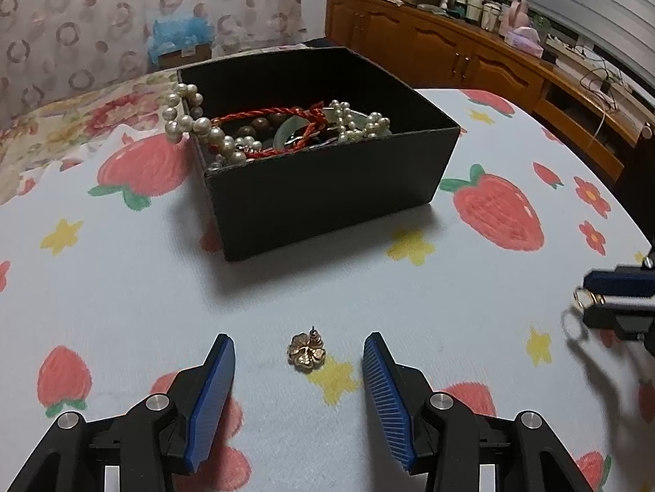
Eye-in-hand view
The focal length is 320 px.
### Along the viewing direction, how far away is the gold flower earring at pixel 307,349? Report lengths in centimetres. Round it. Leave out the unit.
13

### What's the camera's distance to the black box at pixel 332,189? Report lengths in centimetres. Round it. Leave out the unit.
14

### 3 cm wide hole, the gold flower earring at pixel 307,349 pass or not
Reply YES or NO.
YES

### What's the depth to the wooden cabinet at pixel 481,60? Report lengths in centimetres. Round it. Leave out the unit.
97

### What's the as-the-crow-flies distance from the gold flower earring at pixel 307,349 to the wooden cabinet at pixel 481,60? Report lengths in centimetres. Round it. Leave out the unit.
144

